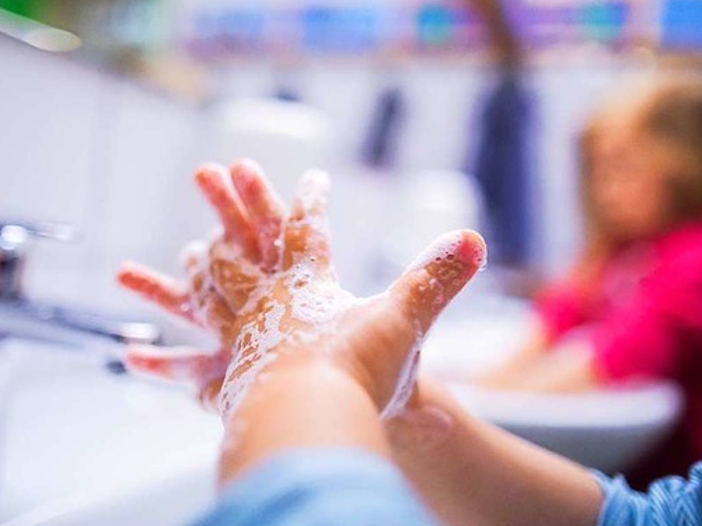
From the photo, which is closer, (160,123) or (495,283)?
(160,123)

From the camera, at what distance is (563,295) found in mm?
1239

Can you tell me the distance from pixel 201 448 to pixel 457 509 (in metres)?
0.20

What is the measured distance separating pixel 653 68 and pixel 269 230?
5.35ft

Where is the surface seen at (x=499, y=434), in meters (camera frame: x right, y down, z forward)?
(0.09, 0.10, 0.42)

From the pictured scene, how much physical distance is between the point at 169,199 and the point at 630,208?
69cm

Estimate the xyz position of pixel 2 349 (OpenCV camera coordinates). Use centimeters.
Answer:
(-21, 5, 41)

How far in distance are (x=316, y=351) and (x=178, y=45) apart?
128cm

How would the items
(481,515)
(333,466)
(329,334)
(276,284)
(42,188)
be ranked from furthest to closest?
(42,188) → (481,515) → (276,284) → (329,334) → (333,466)

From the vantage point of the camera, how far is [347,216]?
4.32ft

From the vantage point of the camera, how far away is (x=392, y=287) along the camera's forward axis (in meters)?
0.30

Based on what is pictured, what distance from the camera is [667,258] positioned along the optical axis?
955mm

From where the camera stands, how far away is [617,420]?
28.3 inches

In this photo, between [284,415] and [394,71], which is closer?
[284,415]

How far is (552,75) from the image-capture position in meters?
1.81

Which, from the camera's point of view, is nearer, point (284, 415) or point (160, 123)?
point (284, 415)

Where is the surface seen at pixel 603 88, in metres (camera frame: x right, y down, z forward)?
(0.61, -0.43, 1.74)

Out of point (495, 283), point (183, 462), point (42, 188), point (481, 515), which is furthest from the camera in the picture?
point (495, 283)

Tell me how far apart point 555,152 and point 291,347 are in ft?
5.50

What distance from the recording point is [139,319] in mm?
431

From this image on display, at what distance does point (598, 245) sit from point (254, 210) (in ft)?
3.41

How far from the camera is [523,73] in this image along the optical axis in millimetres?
1819

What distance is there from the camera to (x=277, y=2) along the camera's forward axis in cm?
196
